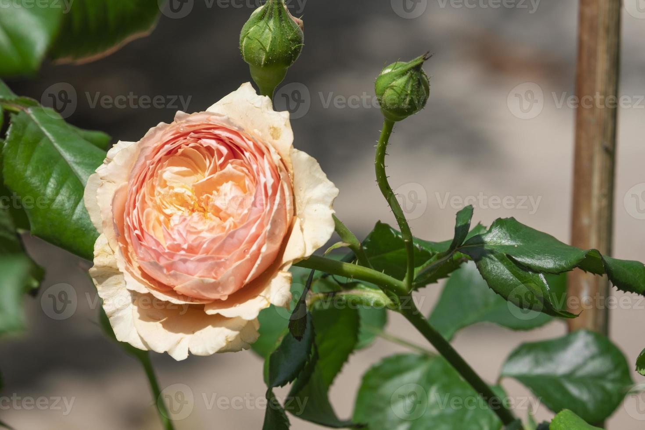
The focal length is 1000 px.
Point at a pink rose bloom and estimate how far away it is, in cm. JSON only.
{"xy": [204, 225], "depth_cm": 27.6}
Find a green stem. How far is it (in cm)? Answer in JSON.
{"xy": [393, 200], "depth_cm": 29.2}
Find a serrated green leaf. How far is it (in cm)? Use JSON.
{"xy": [573, 374], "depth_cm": 41.0}
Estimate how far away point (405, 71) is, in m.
0.28
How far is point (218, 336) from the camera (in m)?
0.27
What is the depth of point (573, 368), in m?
0.41
